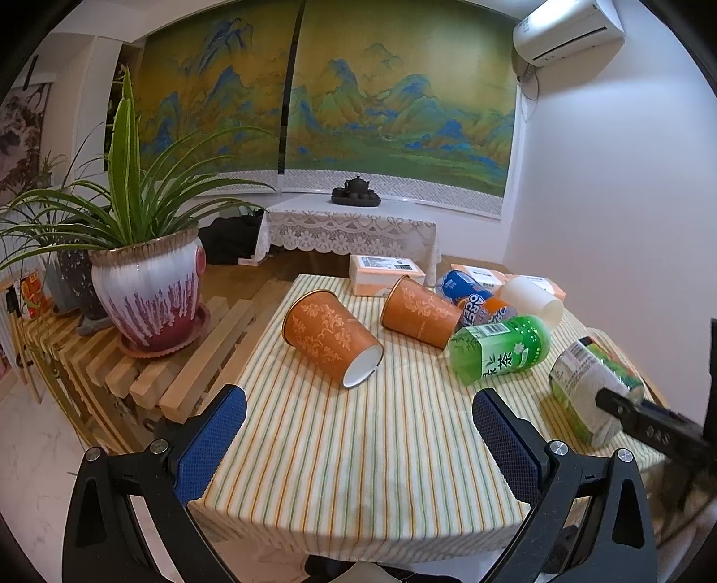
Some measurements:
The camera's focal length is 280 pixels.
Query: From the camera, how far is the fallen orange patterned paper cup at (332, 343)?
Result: 9.6 inches
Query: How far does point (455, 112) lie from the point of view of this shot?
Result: 53.7 inches
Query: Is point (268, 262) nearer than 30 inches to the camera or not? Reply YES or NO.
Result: NO
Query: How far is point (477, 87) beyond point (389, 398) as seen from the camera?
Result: 39.2 inches
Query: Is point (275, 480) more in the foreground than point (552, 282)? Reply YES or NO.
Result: YES
